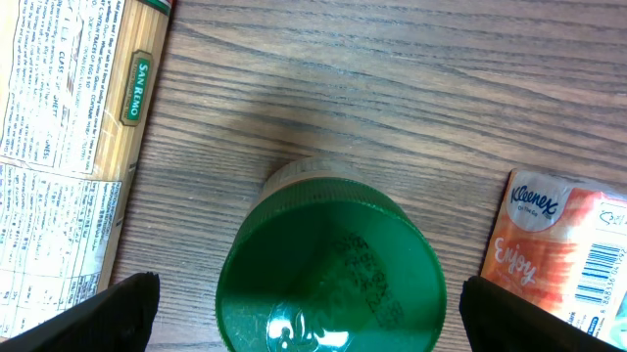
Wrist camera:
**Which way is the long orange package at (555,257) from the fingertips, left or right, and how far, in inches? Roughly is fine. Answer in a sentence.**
Relative to the jaws, the side-to-side position of the long orange package at (555,257) is 4 in right.

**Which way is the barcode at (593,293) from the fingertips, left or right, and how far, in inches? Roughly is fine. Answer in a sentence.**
Relative to the jaws, the side-to-side position of the barcode at (593,293) is 4 in right.

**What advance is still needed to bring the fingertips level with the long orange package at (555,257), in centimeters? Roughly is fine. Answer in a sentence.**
The axial distance from the jaws to the long orange package at (555,257) is 3 cm.

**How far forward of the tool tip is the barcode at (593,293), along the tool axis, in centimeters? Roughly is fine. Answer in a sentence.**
Looking down the gripper's axis, the fingertips are behind the barcode at (593,293) by 2 cm.

